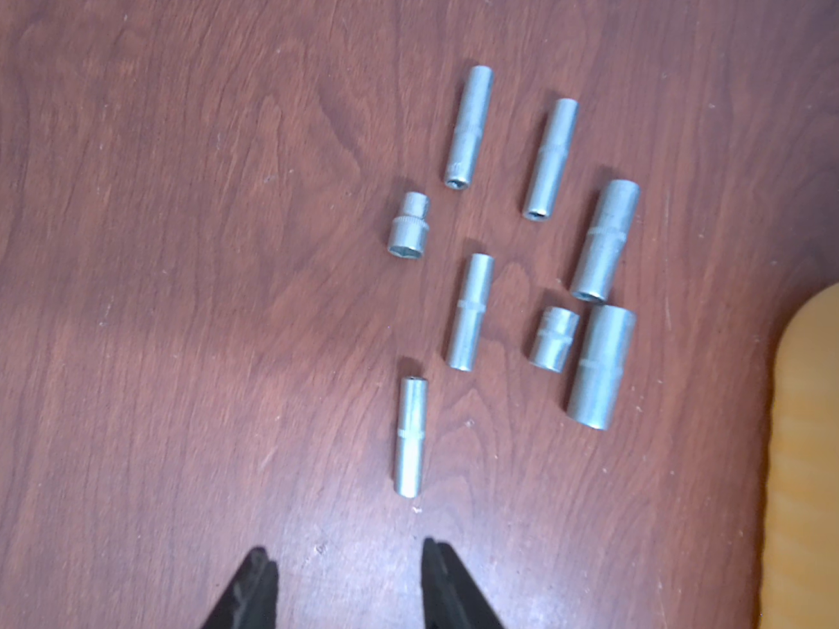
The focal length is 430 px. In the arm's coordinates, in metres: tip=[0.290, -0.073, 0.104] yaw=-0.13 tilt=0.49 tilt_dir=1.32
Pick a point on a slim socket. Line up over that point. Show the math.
Slim socket: at (617, 201)
Spot straight below the gripper: (343, 434)
Offset right in the image ≈ 0.117 m
Offset up in the image ≈ 0.093 m
Image right, in the arm's axes = (cos(yaw), sin(yaw)) = (cos(-0.13), sin(-0.13)) = (0.992, -0.130)
Image up, in the arm's axes = (-sin(yaw), cos(yaw)) = (0.130, 0.992)
Move = offset right × image right + offset up × image up = 0.117 × (0.992, -0.130) + 0.093 × (0.130, 0.992) = (0.128, 0.077) m
Target = tip + move = (0.290, -0.073) + (0.128, 0.077) = (0.418, 0.004) m
Length of the move = √(0.128² + 0.077²) = 0.149 m
Lined up to begin with (within 0.02 m)? 0.149 ≥ 0.02, so no
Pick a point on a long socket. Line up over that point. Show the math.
Long socket: at (472, 306)
Spot straight below the gripper: (343, 434)
Offset right in the image ≈ 0.055 m
Offset up in the image ≈ 0.052 m
Image right, in the arm's axes = (cos(yaw), sin(yaw)) = (cos(-0.13), sin(-0.13)) = (0.992, -0.130)
Image up, in the arm's axes = (-sin(yaw), cos(yaw)) = (0.130, 0.992)
Move = offset right × image right + offset up × image up = 0.055 × (0.992, -0.130) + 0.052 × (0.130, 0.992) = (0.061, 0.044) m
Target = tip + move = (0.290, -0.073) + (0.061, 0.044) = (0.351, -0.029) m
Length of the move = √(0.061² + 0.044²) = 0.075 m
Lined up to begin with (within 0.02 m)? 0.075 ≥ 0.02, so no
